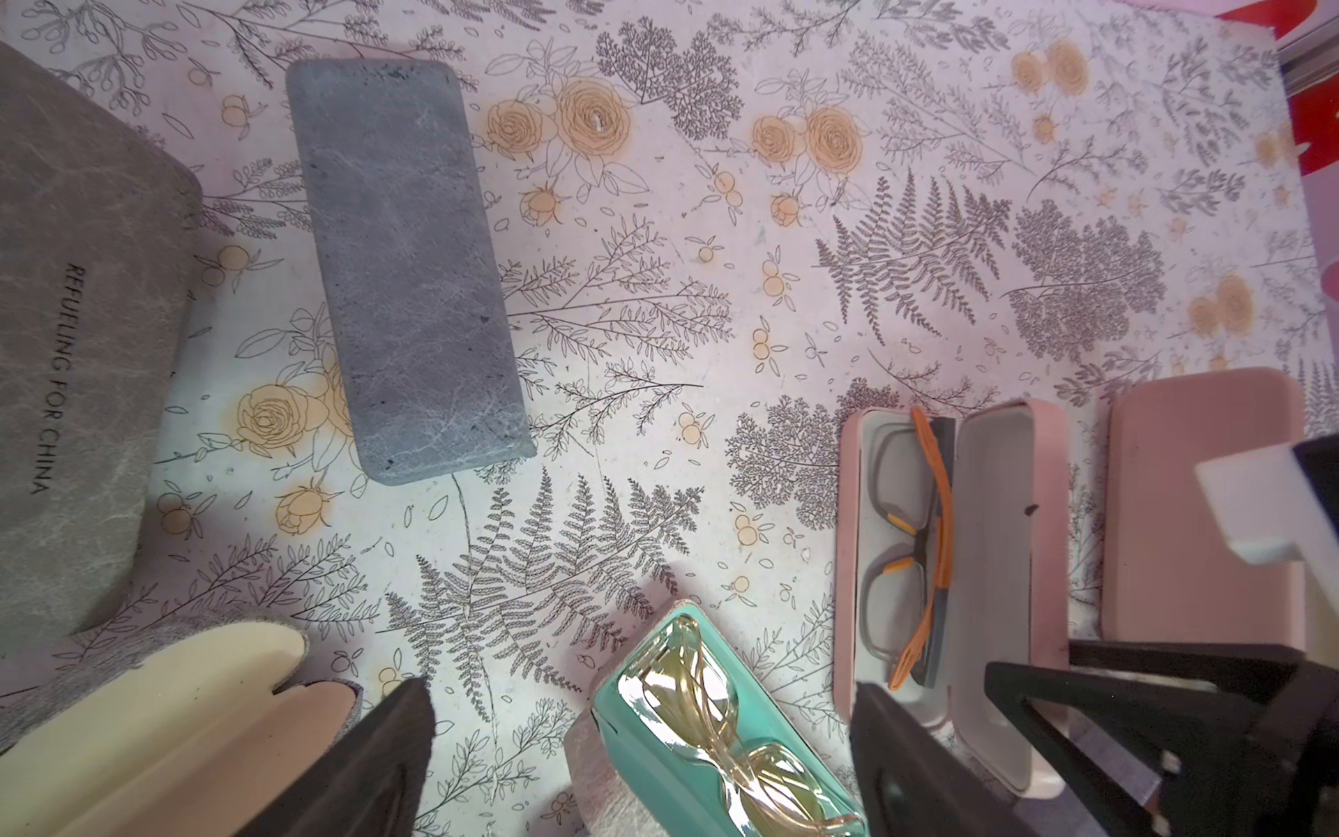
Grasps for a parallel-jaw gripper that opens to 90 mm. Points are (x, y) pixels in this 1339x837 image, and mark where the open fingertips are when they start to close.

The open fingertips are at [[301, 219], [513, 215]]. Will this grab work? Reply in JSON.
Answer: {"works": true}

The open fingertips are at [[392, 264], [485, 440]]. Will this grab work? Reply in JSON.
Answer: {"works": false, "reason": "too_narrow"}

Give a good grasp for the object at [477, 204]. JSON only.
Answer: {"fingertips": [[318, 303], [522, 274]]}

